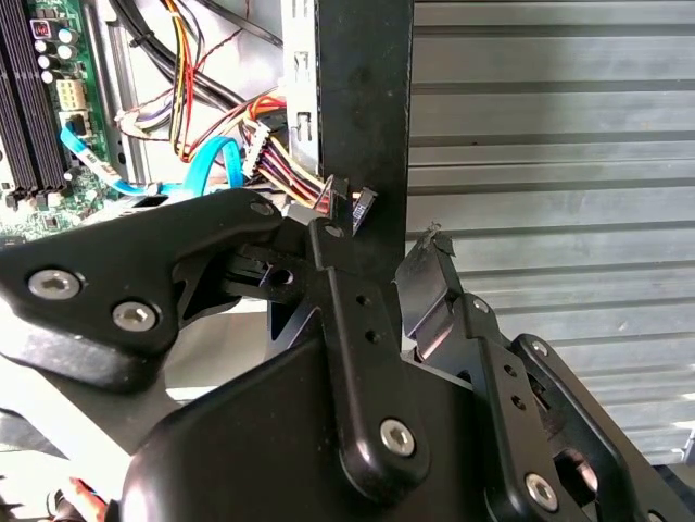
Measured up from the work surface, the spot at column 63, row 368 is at 295 millimeters.
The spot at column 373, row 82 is 175 millimeters above the work surface.
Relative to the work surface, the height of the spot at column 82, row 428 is 300 millimeters.
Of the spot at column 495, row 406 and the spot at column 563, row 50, the spot at column 495, row 406 is higher.
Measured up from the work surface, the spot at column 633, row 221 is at 0 millimeters.
